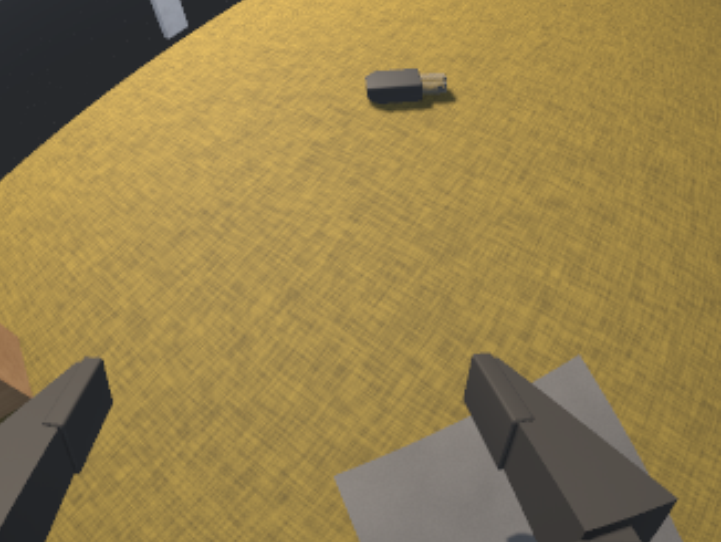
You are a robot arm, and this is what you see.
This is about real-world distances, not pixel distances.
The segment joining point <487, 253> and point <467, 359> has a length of 5.1 centimeters.
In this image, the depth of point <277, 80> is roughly 28.4 centimeters.
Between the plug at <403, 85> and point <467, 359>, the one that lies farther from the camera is the plug at <403, 85>.
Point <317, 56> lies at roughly 29.6 centimeters from the camera.
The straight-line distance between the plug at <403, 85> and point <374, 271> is 11.6 centimeters.
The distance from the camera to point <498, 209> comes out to 21.9 centimeters.
